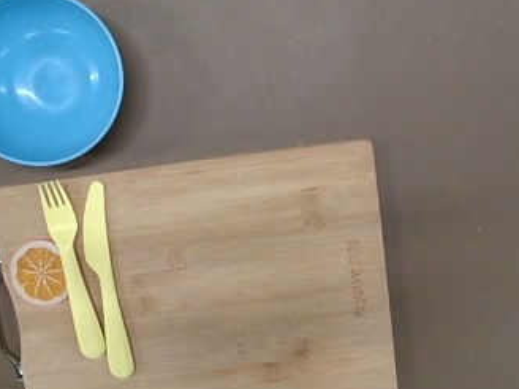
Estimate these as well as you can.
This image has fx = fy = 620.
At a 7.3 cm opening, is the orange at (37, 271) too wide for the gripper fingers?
Nope
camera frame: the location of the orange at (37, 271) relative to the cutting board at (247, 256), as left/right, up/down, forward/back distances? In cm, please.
18.1 cm to the left, then 1.2 cm down, then 0.2 cm back
